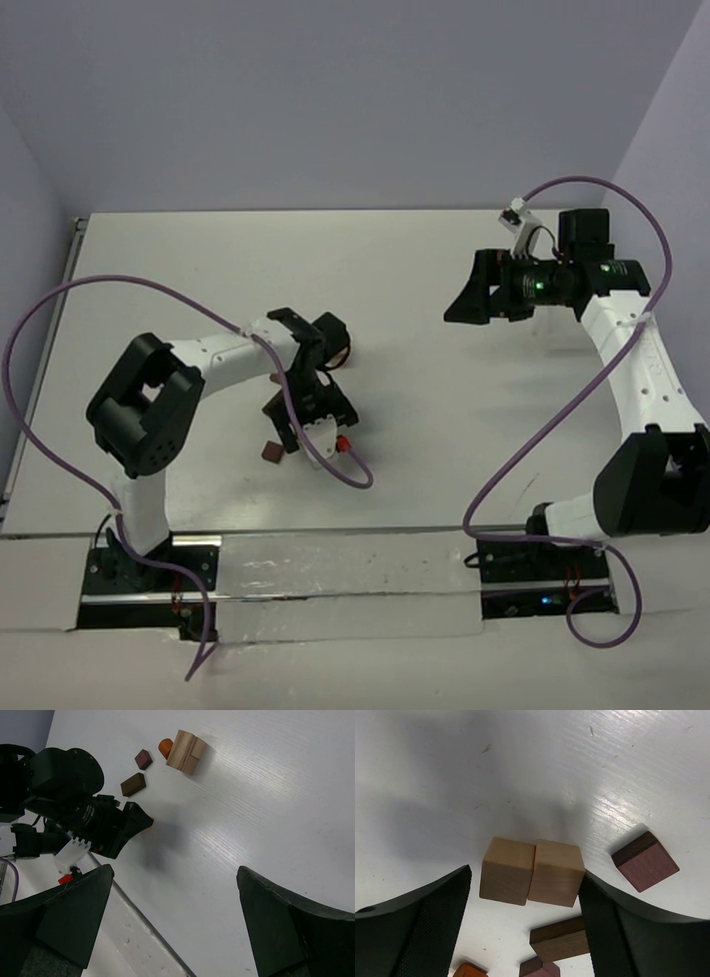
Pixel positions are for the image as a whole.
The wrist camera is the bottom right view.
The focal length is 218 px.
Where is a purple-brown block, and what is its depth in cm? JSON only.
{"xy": [645, 861], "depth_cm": 13.7}
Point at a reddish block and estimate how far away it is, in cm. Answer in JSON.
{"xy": [541, 968], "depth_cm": 19.9}
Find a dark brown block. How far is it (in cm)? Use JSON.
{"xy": [559, 937], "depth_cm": 17.6}
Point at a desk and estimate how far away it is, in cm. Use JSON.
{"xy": [521, 765], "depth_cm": 12.5}
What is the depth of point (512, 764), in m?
0.125
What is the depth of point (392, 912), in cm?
7.1
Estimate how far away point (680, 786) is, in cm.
12.6
